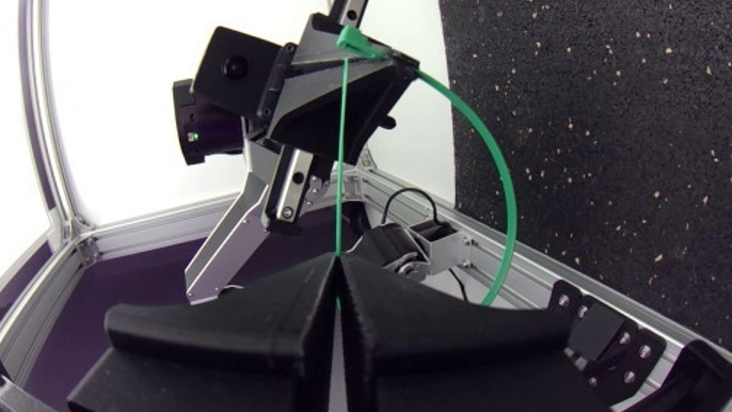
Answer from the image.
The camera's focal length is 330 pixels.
A string stretched from point (600, 178) to point (454, 230) would measure 247 mm.
The distance of point (598, 147) from point (331, 155) is about 263 mm.
The distance from the camera to point (380, 165) is 769 mm.
A string stretched from point (380, 165) to point (357, 118) would measure 622 mm.
